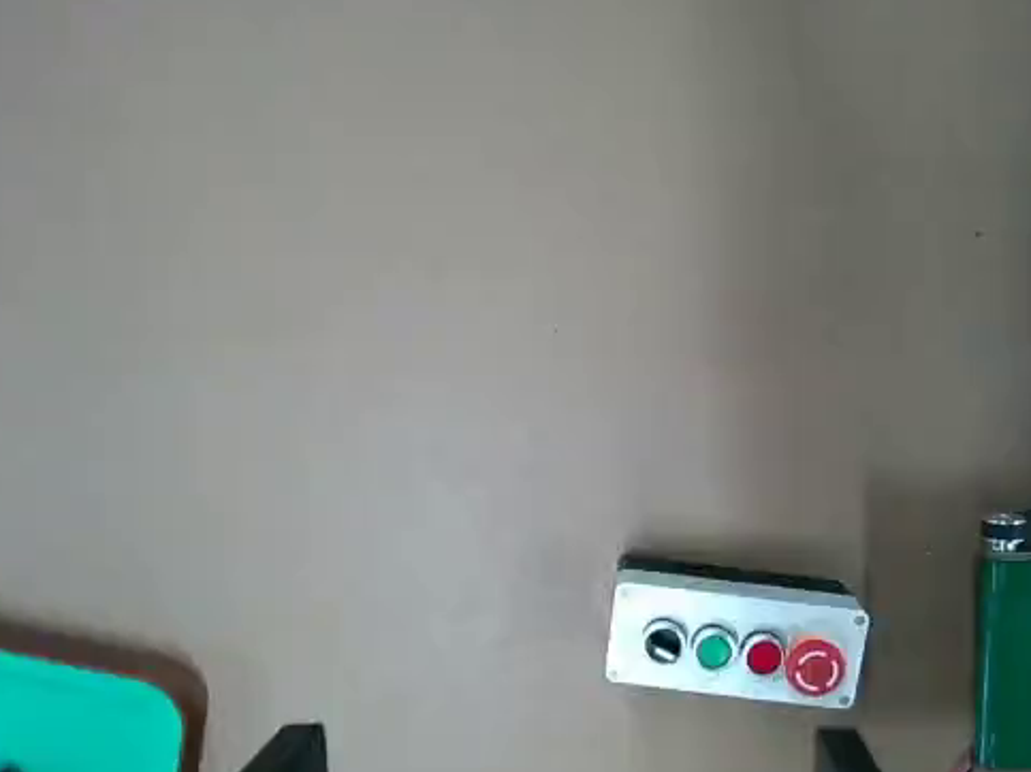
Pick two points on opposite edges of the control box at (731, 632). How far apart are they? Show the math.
Real size ~ 16.9 cm
Edge pixels: (613, 618), (863, 649)
Size in the image = sqrt((863 - 613)**2 + (649 - 618)**2) = 252 px
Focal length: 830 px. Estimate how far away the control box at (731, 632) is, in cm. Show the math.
Distance = focal length * real size / size in the image = 830 * 16.9 / 252 = 55.7 cm
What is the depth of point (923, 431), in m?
0.597
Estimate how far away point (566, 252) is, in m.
0.576
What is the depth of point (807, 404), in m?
0.594
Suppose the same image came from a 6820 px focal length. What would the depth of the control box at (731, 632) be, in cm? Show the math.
Distance = focal length * real size / size in the image = 6820 * 16.9 / 252 = 457.4 cm
